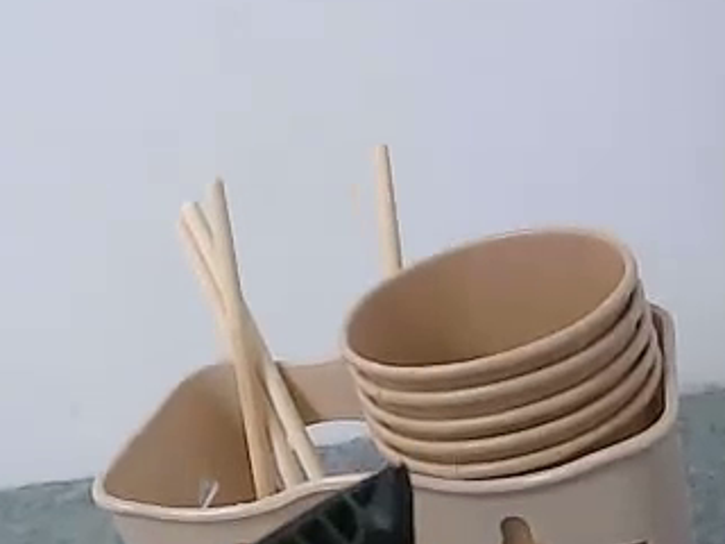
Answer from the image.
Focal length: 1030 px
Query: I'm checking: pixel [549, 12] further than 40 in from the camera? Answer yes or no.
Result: No
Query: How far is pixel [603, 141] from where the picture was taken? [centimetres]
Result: Approx. 48.6 cm
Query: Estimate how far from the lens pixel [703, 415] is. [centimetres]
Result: Approx. 47.3 cm
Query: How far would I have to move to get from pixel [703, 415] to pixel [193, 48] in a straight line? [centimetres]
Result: Approx. 31.0 cm
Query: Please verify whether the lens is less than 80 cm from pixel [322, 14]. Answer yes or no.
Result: Yes
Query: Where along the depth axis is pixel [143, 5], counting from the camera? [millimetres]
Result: Approx. 530 mm
